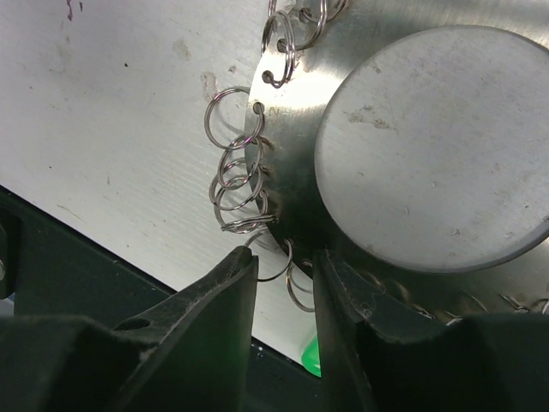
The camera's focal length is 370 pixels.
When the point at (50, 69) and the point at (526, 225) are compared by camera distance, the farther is the point at (50, 69).
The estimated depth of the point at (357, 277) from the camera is 10.3 cm.
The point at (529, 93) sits 10.7 cm from the camera.
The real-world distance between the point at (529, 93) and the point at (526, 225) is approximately 4.5 cm.
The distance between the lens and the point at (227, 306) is 9.1 cm.
